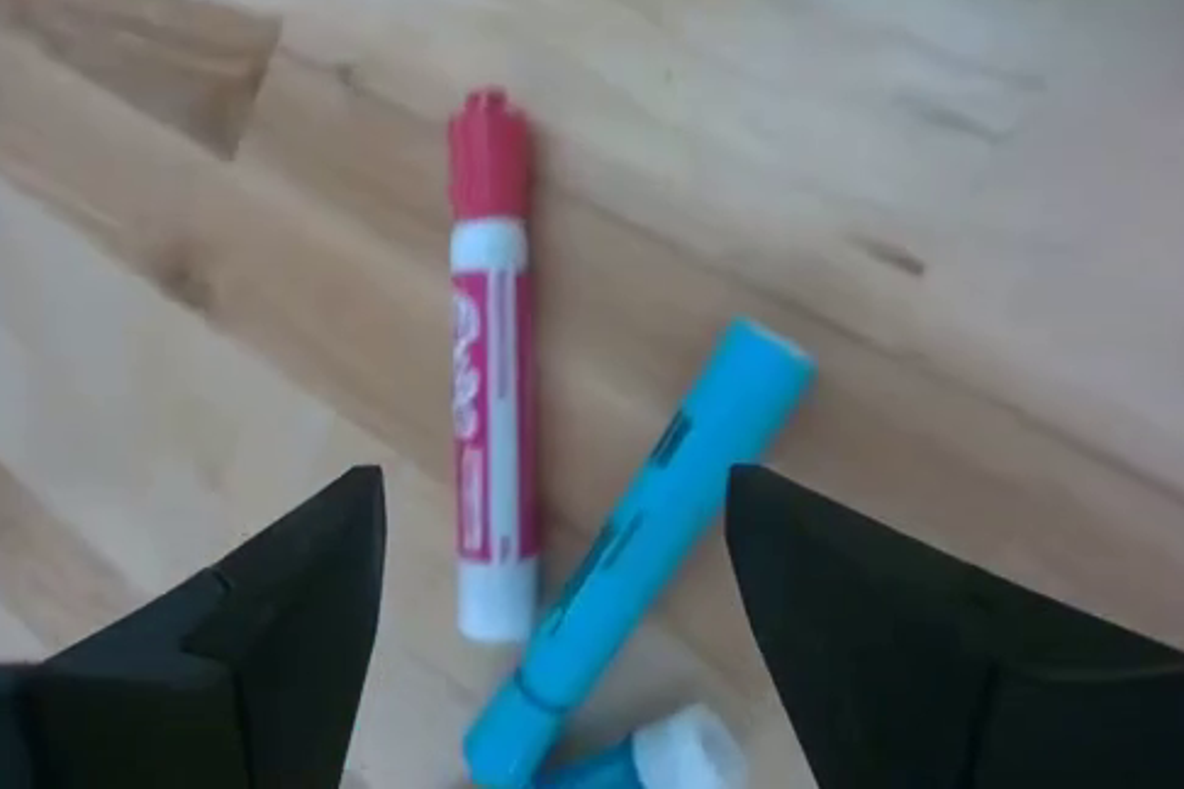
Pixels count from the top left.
Q: Looking at this photo, what's the depth of the light-blue marker at pixel (x=756, y=376)? Report lengths in centimetres.
A: 15cm or so.
Q: How long is the pink marker at pixel (x=490, y=142) at its longest point? Report lengths in centimetres.
A: close to 12cm
Q: the depth at the pink marker at pixel (x=490, y=142)? Report lengths in centimetres.
A: 17cm.
Q: Planning a pinch grasp: is the pink marker at pixel (x=490, y=142) narrower than the 3cm finger gap?
A: Yes.
